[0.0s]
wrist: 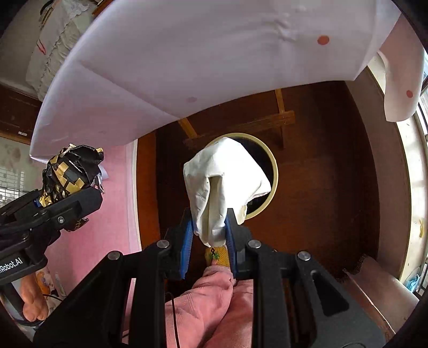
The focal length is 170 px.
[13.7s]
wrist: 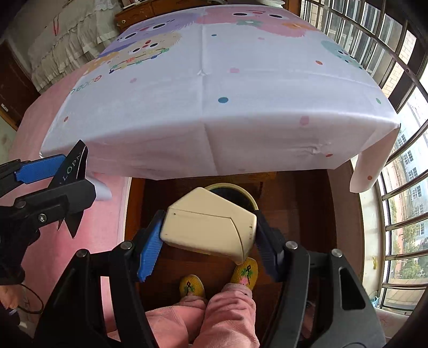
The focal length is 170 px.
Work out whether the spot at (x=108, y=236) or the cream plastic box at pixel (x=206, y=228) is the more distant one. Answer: the spot at (x=108, y=236)
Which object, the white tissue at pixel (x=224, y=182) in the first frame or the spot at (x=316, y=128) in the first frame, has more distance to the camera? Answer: the spot at (x=316, y=128) in the first frame
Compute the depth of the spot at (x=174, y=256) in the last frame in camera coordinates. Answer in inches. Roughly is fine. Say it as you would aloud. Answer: twenty-nine inches
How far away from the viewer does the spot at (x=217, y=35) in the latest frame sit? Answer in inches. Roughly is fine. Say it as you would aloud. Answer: ten inches
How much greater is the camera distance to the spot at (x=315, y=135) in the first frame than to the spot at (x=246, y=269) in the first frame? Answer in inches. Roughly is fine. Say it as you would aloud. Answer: twenty inches
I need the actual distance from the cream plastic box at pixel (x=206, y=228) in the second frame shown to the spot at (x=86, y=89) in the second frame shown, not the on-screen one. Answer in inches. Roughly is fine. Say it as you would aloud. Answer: fourteen inches
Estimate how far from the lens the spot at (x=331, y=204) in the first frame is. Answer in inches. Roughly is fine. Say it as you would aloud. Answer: twenty-one inches
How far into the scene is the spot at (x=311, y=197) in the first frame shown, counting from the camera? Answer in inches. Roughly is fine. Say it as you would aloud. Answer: twenty-two inches
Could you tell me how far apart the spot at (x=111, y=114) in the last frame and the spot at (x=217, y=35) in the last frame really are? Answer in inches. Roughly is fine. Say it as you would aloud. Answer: ten inches
